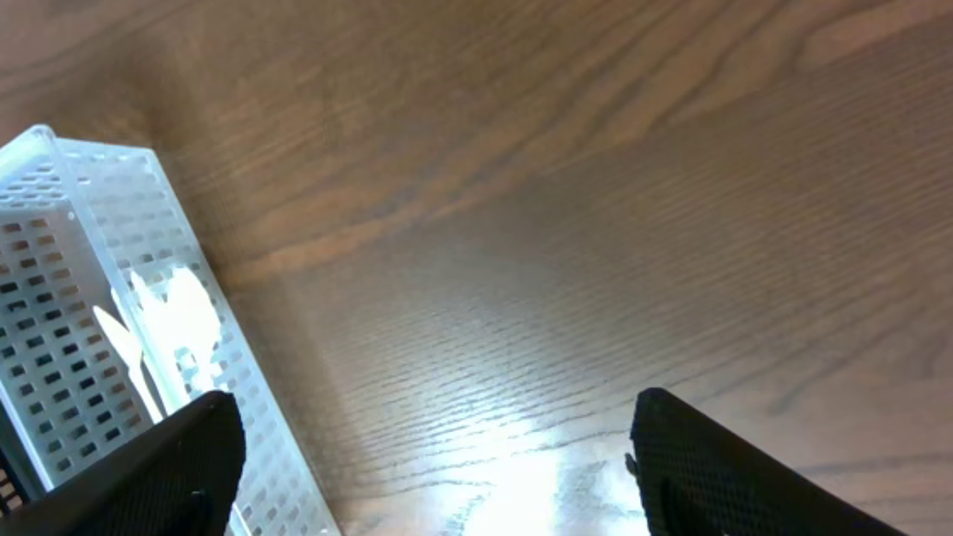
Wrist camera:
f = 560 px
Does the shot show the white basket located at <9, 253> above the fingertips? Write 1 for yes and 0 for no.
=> 1.
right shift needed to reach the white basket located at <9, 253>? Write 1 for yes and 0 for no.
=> 0
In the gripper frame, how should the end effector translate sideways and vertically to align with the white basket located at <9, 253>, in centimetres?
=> 28.7 cm to the left, 9.8 cm down.
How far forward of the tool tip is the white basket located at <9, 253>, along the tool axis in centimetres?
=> 26.1 cm.
